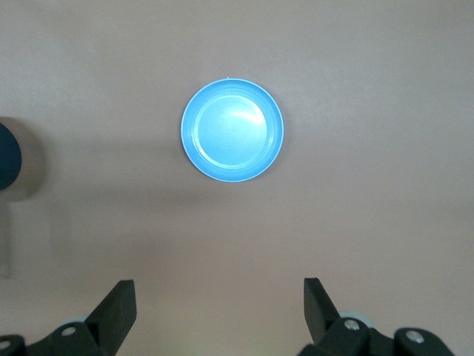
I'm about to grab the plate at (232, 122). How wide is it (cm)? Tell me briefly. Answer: The width of the plate at (232, 122) is 19.8 cm.
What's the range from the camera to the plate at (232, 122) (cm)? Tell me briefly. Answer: In this image, the depth of the plate at (232, 122) is roughly 56.5 cm.
